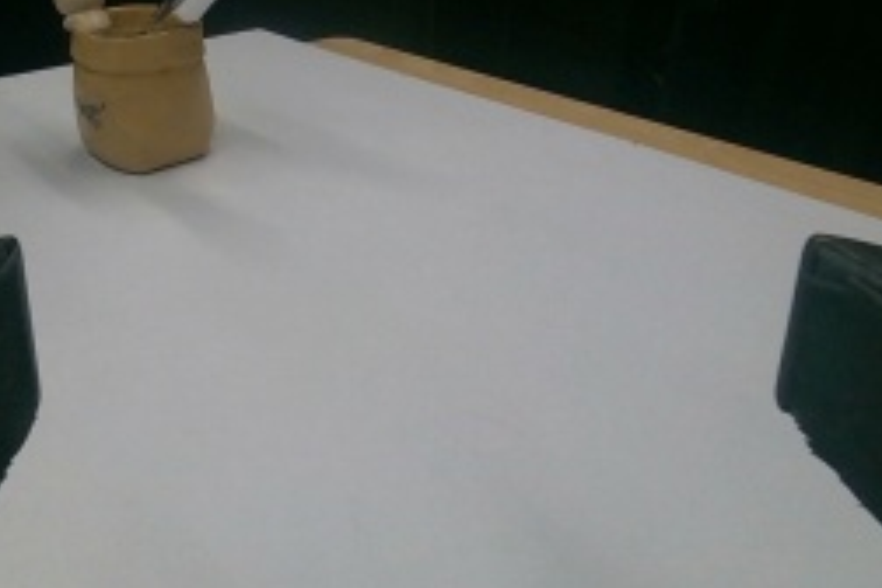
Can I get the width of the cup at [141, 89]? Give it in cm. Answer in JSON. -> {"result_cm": 7}
